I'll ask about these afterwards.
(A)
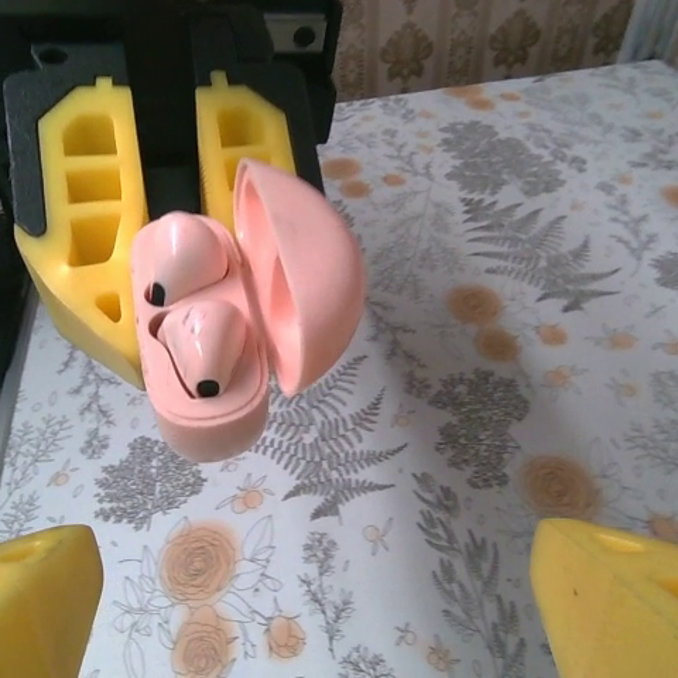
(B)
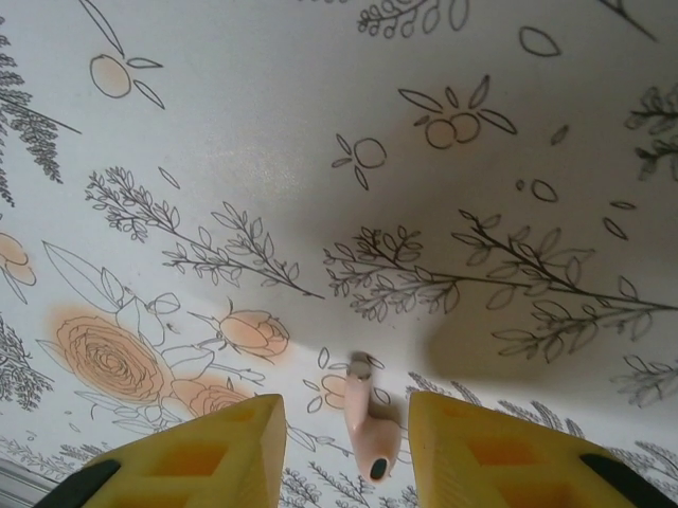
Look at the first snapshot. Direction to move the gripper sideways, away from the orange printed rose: right.
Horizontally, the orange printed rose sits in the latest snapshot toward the left.
